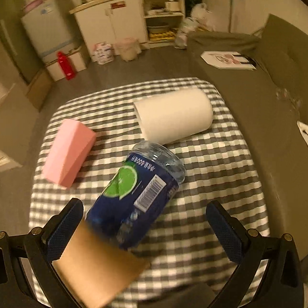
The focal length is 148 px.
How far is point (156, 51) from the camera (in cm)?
138.1
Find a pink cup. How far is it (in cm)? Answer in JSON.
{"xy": [69, 150], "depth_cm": 18.6}
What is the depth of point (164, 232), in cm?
16.7
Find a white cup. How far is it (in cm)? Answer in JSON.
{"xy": [174, 118], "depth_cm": 17.6}
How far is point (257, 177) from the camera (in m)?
0.178
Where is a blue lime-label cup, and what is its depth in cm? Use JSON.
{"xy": [138, 195], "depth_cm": 13.2}
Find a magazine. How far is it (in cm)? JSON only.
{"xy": [229, 59], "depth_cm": 64.1}
